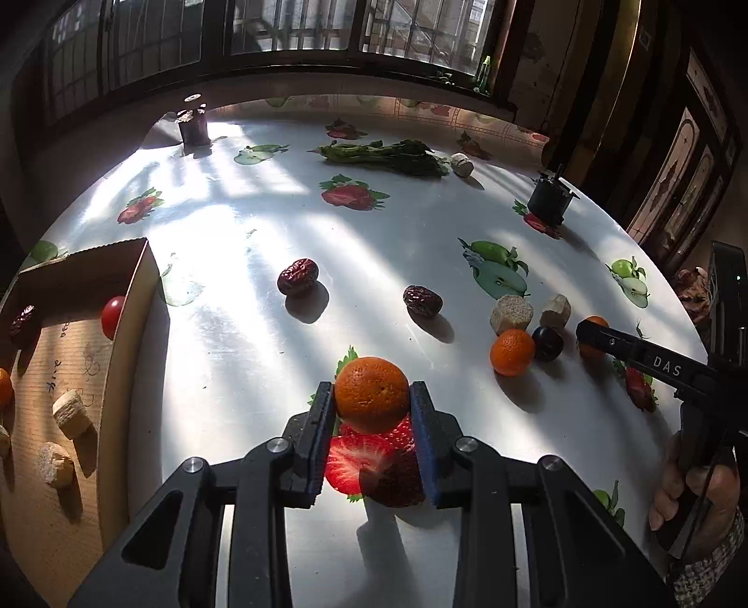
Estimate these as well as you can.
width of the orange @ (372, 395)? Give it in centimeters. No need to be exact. approximately 3 cm
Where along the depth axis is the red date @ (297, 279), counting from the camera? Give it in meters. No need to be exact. approximately 0.18 m
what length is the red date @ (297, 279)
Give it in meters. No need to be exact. approximately 0.03 m
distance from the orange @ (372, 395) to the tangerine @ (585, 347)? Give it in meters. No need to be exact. approximately 0.19 m
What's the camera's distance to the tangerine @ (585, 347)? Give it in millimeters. approximately 189 mm
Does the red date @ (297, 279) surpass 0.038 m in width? nope
